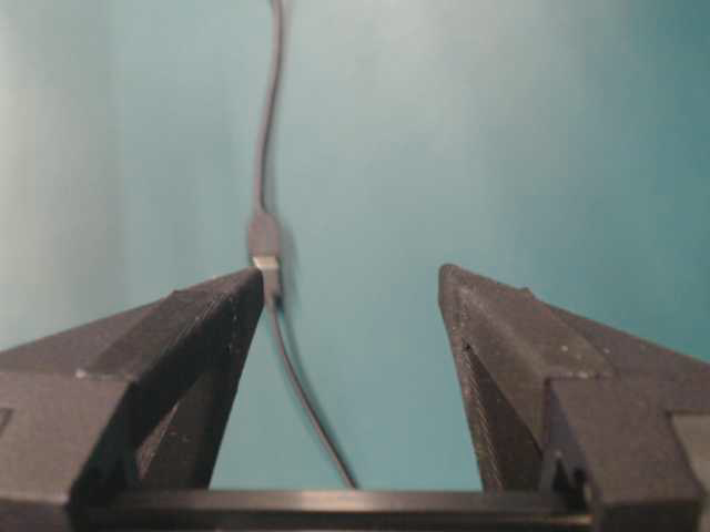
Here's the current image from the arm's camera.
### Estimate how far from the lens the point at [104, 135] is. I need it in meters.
0.41 meters from the camera.

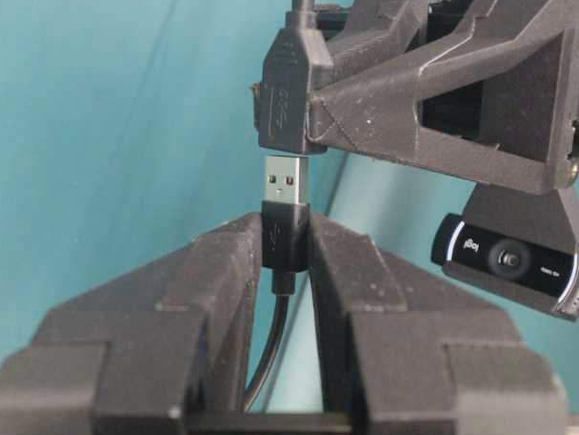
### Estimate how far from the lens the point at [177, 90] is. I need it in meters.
0.38 meters from the camera.

